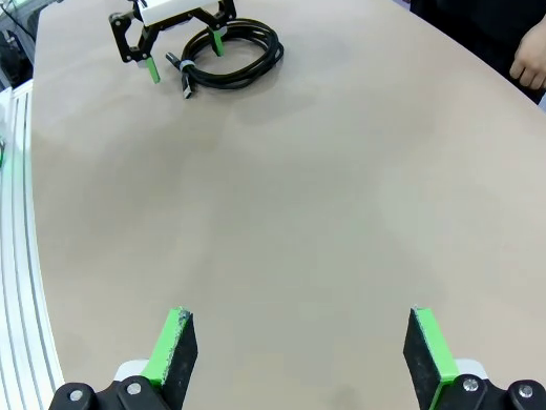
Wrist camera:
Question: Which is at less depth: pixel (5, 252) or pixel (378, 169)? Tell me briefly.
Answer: That's pixel (378, 169).

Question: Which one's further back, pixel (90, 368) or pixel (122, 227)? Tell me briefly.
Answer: Farther: pixel (122, 227)

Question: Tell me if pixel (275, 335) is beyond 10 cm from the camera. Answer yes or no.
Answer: yes

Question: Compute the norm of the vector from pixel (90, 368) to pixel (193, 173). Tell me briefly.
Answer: Approximately 20.7 cm.

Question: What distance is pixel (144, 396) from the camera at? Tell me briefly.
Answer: Maybe 8.6 cm.

